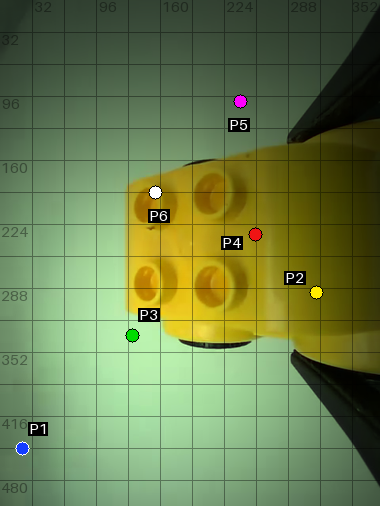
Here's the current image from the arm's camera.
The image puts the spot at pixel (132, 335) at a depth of 22.3 centimeters.
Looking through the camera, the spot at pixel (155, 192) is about 6.8 centimeters away.
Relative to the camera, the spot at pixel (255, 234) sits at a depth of 5.3 centimeters.
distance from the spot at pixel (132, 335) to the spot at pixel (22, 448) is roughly 20.0 centimeters
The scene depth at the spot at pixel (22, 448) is 30.3 centimeters.
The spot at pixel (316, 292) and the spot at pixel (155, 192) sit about 3.8 centimeters from each other.
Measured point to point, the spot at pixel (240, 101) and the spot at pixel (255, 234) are 15.2 centimeters apart.
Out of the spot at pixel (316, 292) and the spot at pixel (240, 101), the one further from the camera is the spot at pixel (240, 101).
